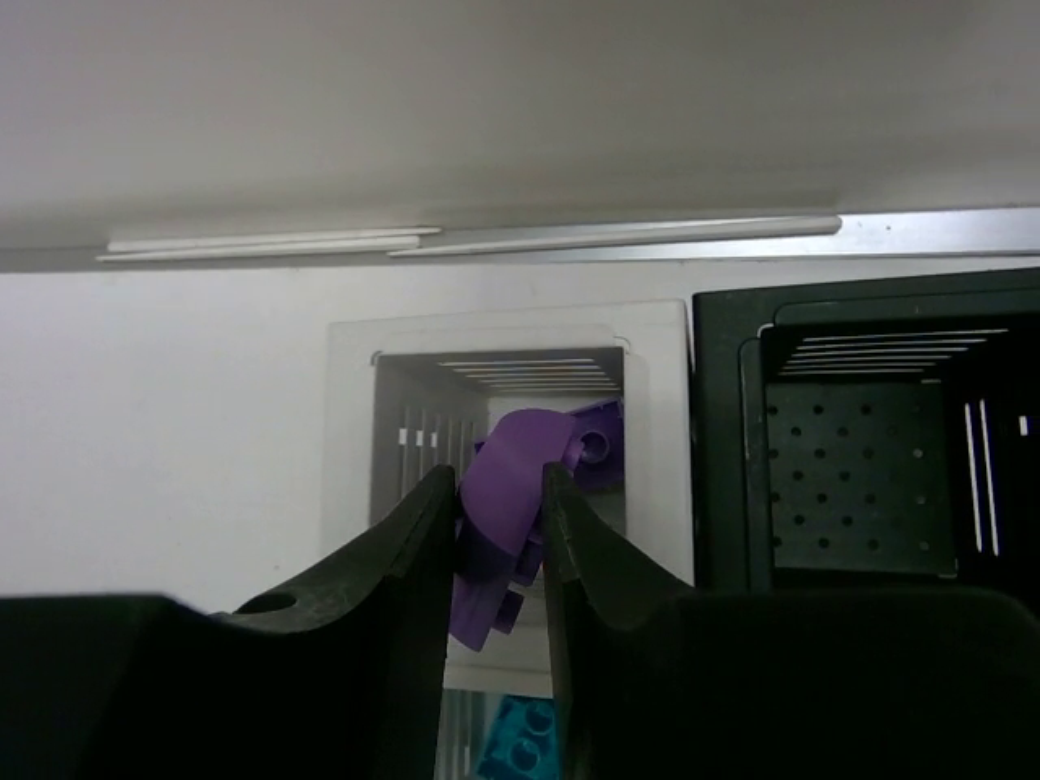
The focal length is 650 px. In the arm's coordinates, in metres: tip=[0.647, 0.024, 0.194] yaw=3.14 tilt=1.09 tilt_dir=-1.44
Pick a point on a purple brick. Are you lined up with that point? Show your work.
Purple brick: at (524, 455)
Where the gripper would land if lowered vertically: (501, 477)
Offset right in the picture ≈ 0.004 m
Offset up in the picture ≈ 0.006 m
Picture right, in the arm's axes = (cos(yaw), sin(yaw)) = (cos(3.14), sin(3.14)) = (-1.000, 0.002)
Picture up, in the arm's axes = (-sin(yaw), cos(yaw)) = (-0.002, -1.000)
Move = offset right × picture right + offset up × picture up = 0.004 × (-1.000, 0.002) + 0.006 × (-0.002, -1.000) = (-0.004, -0.006) m
New position = tip + move = (0.647, 0.024) + (-0.004, -0.006) = (0.643, 0.018) m
Distance to move = √((-0.004)² + (-0.006)²) = 0.007 m
Lined up (within 0.02 m)? 0.007 < 0.02, so yes
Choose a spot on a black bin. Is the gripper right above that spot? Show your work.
Black bin: at (845, 470)
Where the gripper would land if lowered vertically: (501, 477)
Offset right in the picture ≈ 0.101 m
Offset up in the picture ≈ 0.008 m
Picture right, in the arm's axes = (cos(yaw), sin(yaw)) = (cos(3.14), sin(3.14)) = (-1.000, 0.002)
Picture up, in the arm's axes = (-sin(yaw), cos(yaw)) = (-0.002, -1.000)
Move = offset right × picture right + offset up × picture up = 0.101 × (-1.000, 0.002) + 0.008 × (-0.002, -1.000) = (-0.101, -0.008) m
New position = tip + move = (0.647, 0.024) + (-0.101, -0.008) = (0.546, 0.016) m
Distance to move = √((-0.101)² + (-0.008)²) = 0.101 m
Lined up (within 0.02 m)? 0.101 ≥ 0.02, so no
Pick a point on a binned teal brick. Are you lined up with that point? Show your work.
Binned teal brick: at (524, 736)
Where the gripper would land if lowered vertically: (501, 477)
Offset right in the picture ≈ -0.028 m (measured in the arm's xy plane; from this camera angle, the point appears right of the landing spot)
Offset up in the picture ≈ -0.093 m
Picture right, in the arm's axes = (cos(yaw), sin(yaw)) = (cos(3.14), sin(3.14)) = (-1.000, 0.002)
Picture up, in the arm's axes = (-sin(yaw), cos(yaw)) = (-0.002, -1.000)
Move = offset right × picture right + offset up × picture up = -0.028 × (-1.000, 0.002) + (-0.093) × (-0.002, -1.000) = (0.028, 0.093) m
New position = tip + move = (0.647, 0.024) + (0.028, 0.093) = (0.675, 0.117) m
Distance to move = √(0.028² + 0.093²) = 0.097 m
Lined up (within 0.02 m)? 0.097 ≥ 0.02, so no
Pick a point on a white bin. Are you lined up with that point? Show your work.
White bin: at (350, 423)
Where the gripper would land if lowered vertically: (501, 477)
Offset right in the picture ≈ -0.054 m
Offset up in the picture ≈ 0.020 m
Picture right, in the arm's axes = (cos(yaw), sin(yaw)) = (cos(3.14), sin(3.14)) = (-1.000, 0.002)
Picture up, in the arm's axes = (-sin(yaw), cos(yaw)) = (-0.002, -1.000)
Move = offset right × picture right + offset up × picture up = -0.054 × (-1.000, 0.002) + 0.020 × (-0.002, -1.000) = (0.054, -0.020) m
New position = tip + move = (0.647, 0.024) + (0.054, -0.020) = (0.701, 0.004) m
Distance to move = √(0.054² + (-0.020)²) = 0.058 m
Lined up (within 0.02 m)? 0.058 ≥ 0.02, so no
